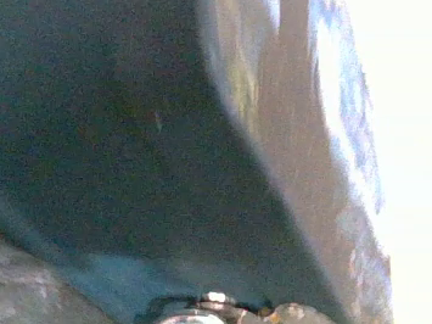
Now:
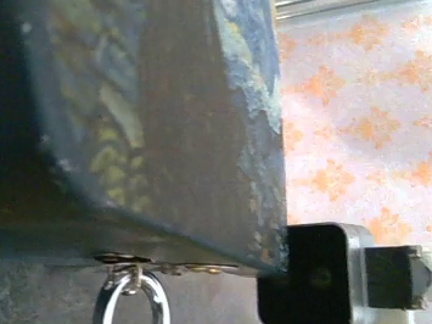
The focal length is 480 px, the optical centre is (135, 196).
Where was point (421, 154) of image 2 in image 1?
out of view
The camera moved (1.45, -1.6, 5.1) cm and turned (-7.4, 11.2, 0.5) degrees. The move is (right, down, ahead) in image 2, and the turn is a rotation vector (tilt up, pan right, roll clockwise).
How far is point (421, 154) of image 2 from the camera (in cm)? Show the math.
In image 1: out of view, so can't triangulate
Estimated depth ≈ 62.0 cm
